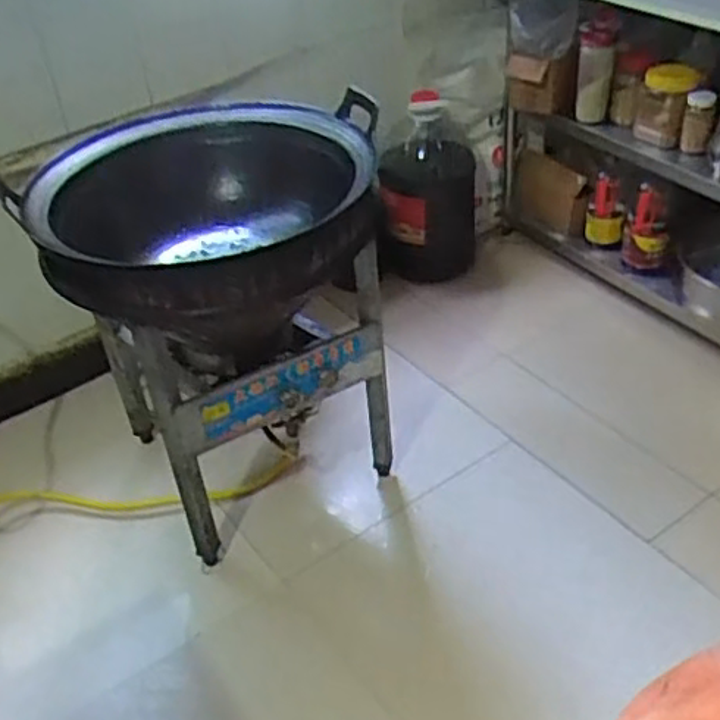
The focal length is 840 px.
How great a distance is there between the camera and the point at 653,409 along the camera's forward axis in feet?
6.213

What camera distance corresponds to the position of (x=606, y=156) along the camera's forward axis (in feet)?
6.961

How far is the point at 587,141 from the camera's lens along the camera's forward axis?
208.1 centimetres

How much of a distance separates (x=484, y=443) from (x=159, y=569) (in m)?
0.730

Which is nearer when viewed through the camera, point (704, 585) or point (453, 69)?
point (704, 585)

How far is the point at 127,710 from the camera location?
1.426 metres

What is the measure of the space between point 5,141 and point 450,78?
1071 millimetres

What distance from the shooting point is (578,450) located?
1.812m

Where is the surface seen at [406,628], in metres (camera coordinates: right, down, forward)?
(0.083, 0.483, 1.521)

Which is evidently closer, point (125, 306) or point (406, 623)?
point (125, 306)

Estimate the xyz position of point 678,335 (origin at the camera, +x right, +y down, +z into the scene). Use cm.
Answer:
(77.3, -5.9, 205.9)

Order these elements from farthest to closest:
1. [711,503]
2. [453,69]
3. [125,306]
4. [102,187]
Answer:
[453,69]
[711,503]
[102,187]
[125,306]

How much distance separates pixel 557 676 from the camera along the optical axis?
1.449 metres

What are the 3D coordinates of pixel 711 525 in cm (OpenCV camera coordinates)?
(69.3, 32.6, 166.9)

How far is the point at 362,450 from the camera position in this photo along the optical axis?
1823mm

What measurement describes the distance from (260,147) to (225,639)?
2.912 ft

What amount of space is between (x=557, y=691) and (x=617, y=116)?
132.5 centimetres

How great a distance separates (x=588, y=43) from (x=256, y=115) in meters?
0.961

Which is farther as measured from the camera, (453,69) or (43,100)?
(453,69)

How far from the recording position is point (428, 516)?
1.664m

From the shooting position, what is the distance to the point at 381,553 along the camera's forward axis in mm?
1624

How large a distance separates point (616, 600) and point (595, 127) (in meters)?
1.132

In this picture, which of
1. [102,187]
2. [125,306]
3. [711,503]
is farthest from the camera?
[711,503]
